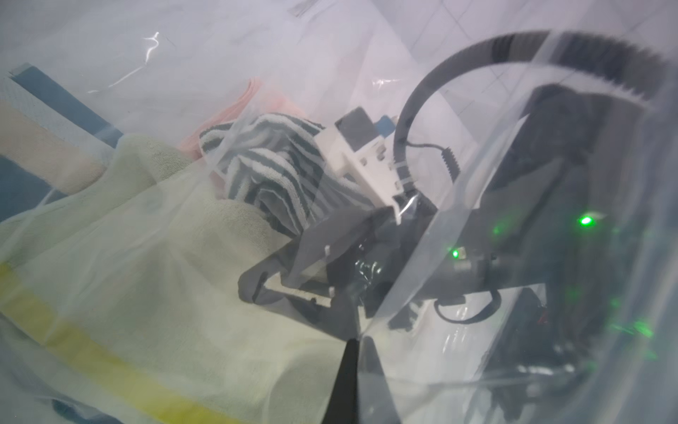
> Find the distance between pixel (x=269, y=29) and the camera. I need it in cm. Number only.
39
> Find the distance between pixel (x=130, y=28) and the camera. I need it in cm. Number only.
29
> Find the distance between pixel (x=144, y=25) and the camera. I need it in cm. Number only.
30
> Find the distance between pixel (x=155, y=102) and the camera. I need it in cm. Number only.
28
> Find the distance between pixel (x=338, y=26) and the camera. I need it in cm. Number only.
47
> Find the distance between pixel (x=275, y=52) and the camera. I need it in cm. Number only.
38
